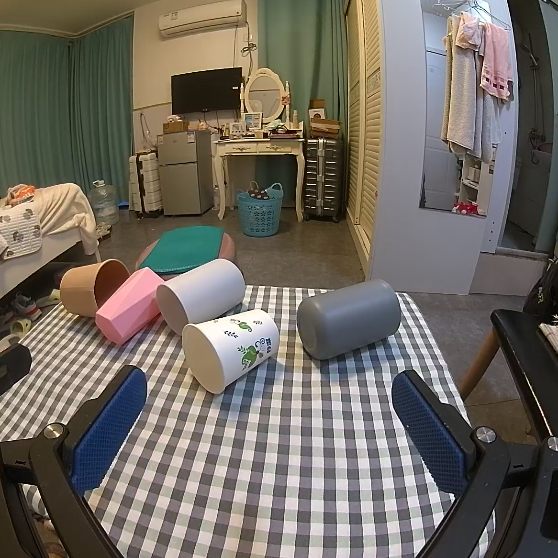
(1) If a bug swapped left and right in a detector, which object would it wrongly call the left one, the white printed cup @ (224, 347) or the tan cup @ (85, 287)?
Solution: The white printed cup
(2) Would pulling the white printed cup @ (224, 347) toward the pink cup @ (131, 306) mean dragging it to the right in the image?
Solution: No
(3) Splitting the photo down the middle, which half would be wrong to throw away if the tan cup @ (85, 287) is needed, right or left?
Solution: Left
